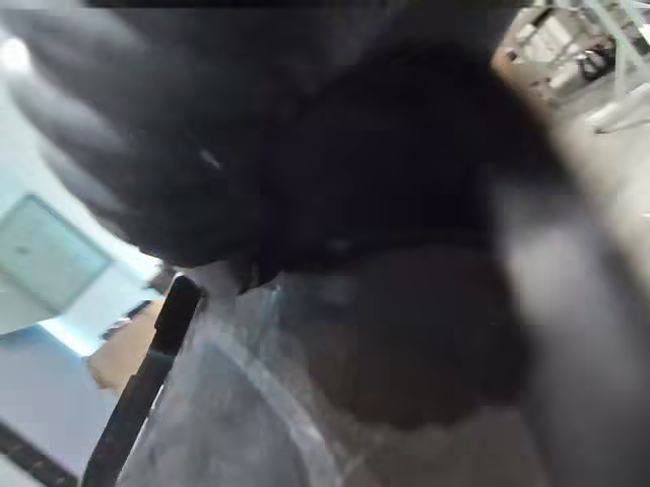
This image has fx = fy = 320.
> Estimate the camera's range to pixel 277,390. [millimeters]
About 160 mm.
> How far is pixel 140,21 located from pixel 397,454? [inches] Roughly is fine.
About 7 in.
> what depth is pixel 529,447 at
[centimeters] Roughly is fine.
About 12 cm.
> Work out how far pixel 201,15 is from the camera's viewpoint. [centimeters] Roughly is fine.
About 10 cm.
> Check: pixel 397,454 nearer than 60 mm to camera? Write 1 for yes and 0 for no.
0
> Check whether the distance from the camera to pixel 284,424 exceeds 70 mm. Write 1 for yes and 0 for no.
1
